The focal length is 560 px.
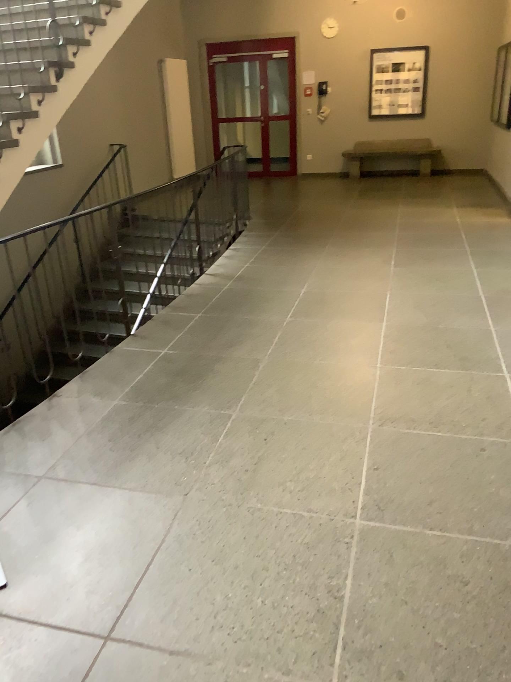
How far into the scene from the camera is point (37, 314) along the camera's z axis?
313 centimetres

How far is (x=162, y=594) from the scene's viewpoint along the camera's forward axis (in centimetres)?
187

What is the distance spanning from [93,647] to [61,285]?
2.19m

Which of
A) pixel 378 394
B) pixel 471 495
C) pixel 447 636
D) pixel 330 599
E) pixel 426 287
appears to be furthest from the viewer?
pixel 426 287

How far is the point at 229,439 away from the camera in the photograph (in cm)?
271

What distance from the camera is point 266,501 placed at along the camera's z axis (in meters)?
2.28

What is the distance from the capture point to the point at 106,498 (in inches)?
92.0

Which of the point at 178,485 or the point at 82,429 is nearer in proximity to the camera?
the point at 178,485

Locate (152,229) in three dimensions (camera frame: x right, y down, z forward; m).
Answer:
(-0.76, -0.77, 4.19)

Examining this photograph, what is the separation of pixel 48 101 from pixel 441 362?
10.8 ft

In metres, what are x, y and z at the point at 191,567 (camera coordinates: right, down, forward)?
(-0.22, 0.82, 1.97)

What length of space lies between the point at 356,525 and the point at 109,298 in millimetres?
2340

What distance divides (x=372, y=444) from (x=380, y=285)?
2.38 meters

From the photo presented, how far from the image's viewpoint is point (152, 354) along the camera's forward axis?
364 cm

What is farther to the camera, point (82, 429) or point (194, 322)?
point (194, 322)

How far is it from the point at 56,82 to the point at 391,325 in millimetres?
3023

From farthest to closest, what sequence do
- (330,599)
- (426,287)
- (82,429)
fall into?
(426,287) > (82,429) > (330,599)

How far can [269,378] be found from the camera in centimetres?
326

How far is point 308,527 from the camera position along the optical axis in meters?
2.12

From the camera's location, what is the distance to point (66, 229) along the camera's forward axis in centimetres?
334

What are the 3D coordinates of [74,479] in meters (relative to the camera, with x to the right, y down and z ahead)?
(-0.78, 0.64, 2.46)

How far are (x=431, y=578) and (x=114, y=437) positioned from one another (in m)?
1.59

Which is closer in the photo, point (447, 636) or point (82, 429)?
point (447, 636)
